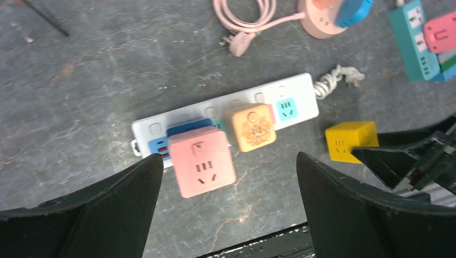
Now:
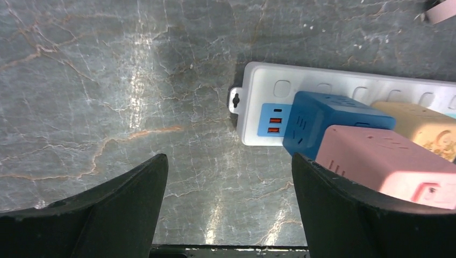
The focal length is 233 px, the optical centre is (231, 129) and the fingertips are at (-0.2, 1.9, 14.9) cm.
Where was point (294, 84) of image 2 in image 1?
[162, 123]
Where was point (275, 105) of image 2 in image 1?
[156, 140]
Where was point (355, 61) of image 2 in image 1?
[206, 93]
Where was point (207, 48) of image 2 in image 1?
[105, 124]
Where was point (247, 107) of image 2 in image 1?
[140, 148]
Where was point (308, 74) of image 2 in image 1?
[168, 114]
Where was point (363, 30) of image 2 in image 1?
[200, 76]
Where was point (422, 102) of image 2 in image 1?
[257, 100]
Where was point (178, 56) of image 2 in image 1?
[89, 135]
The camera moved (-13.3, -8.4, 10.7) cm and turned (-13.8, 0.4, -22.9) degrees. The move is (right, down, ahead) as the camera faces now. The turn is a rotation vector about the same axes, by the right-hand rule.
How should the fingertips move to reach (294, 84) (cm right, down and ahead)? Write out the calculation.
In image 1: (162, 123)
Lens distortion: small
Without the rotation = (162, 123) rotated by (13.8, -0.4, 22.9) degrees = (176, 38)
Parallax in x = 176 - 294 = -118 px
Pixels from centre = 176 - 231 = -55 px
Depth = (focal length × move right - pixels from centre × move ahead) / parallax = (233 × (-13.3) - (-55) × 10.7) / (-118) = (-3098.9 - (-588.5)) / (-118) = -2510.4 / (-118) = 21.3 cm
Right of the camera = (x - centre x) × depth / focal length = (294 - 231) × 21.3 / 233 = 5.8 cm
Down from the camera = (y - centre y) × depth / focal length = (84 - 129) × 21.3 / 233 = -4.1 cm
From the fingertips = (right, down, depth) - fingertips = (5.8, -4.1, 21.3) - (-0.2, 1.9, 14.9) = (6.0, -6.0, 6.4) cm
Between the fingers? no
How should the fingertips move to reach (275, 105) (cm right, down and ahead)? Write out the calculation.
In image 1: (156, 140)
Lens distortion: small
Without the rotation = (156, 140) rotated by (13.8, -0.4, 22.9) degrees = (165, 53)
Parallax in x = 165 - 275 = -110 px
Pixels from centre = 165 - 231 = -66 px
Depth = (focal length × move right - pixels from centre × move ahead) / parallax = (233 × (-13.3) - (-66) × 10.7) / (-110) = (-3098.9 - (-706.2)) / (-110) = -2392.7 / (-110) = 21.8 cm
Right of the camera = (x - centre x) × depth / focal length = (275 - 231) × 21.8 / 233 = 4.1 cm
Down from the camera = (y - centre y) × depth / focal length = (105 - 129) × 21.8 / 233 = -2.2 cm
From the fingertips = (right, down, depth) - fingertips = (4.1, -2.2, 21.8) - (-0.2, 1.9, 14.9) = (4.3, -4.1, 6.9) cm
Between the fingers? no
